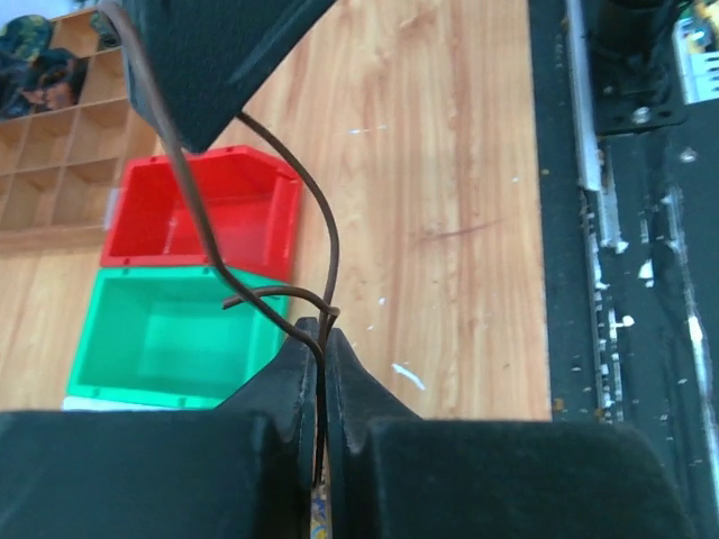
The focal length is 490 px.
depth to the point at x=580, y=276 = 41.4 centimeters
the point at x=361, y=417 depth (from camera) = 7.9 centimeters
the point at x=699, y=316 distance to camera = 37.7 centimeters
depth reading for the point at x=525, y=93 = 48.1 centimeters
nearer item, the point at x=485, y=220 vs the point at x=155, y=81 = the point at x=155, y=81
estimated depth of the point at x=675, y=93 = 43.7 centimeters
